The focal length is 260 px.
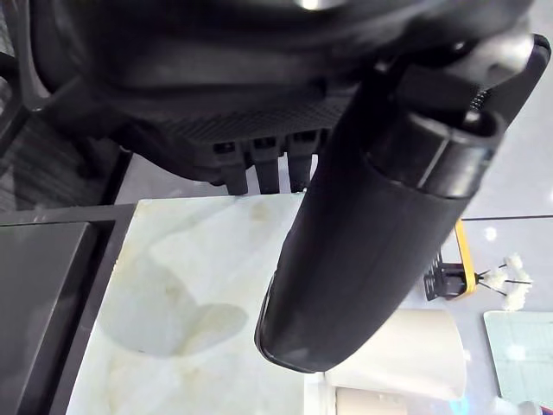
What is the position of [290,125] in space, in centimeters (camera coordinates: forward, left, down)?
(7.6, 0.0, -2.7)

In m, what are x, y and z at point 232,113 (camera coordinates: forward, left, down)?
(0.067, 0.015, -0.026)

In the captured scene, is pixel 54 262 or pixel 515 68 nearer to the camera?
pixel 515 68

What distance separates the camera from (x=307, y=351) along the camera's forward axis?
0.07m

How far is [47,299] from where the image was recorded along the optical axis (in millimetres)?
191

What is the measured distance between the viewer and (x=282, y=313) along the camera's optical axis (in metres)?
0.07

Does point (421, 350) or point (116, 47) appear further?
point (421, 350)

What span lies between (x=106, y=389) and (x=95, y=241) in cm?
12.0

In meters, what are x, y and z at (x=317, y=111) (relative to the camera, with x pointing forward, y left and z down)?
(0.067, -0.007, -0.027)

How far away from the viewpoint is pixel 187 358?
0.15 m

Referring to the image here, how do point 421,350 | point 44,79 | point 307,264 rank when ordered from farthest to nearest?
point 44,79
point 421,350
point 307,264

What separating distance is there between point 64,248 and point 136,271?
0.08 metres

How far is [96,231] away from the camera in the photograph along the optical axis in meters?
0.22

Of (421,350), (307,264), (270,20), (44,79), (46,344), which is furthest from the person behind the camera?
(44,79)

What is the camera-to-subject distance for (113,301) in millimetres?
178

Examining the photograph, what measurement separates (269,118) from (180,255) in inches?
5.69

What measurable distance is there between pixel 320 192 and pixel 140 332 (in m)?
0.17

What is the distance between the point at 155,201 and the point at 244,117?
6.83 inches

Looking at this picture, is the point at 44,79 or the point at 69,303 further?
the point at 44,79

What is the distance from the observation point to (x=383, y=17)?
38 millimetres

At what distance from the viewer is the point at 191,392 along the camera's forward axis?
0.14 metres

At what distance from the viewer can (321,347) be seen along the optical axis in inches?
2.88

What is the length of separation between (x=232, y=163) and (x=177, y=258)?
3.47 inches
